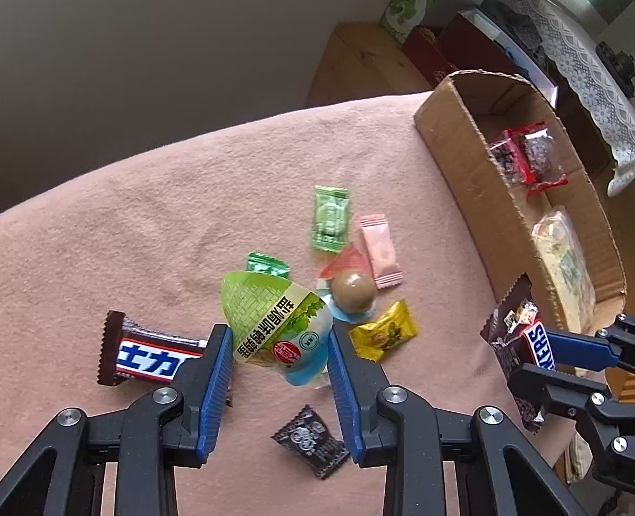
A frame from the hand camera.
### Of pixel (75, 265) and pixel (403, 211), which is a longer way from the camera? Answer in a sentence.
I think pixel (403, 211).

### Of pixel (188, 85) and pixel (477, 352), which is a longer way from the camera? Answer in a sentence.
I think pixel (188, 85).

### Of pixel (335, 470) and pixel (184, 111), which is a longer way from the camera? Answer in a sentence.
I think pixel (184, 111).

### Is it more than 10 inches from the camera to pixel (301, 33)? Yes or no?
Yes.

### Not the pixel distance, the real one: how far is pixel (403, 211) from pixel (477, 352)? Measure in inches. Answer in a sentence.
My estimate is 4.9 inches.

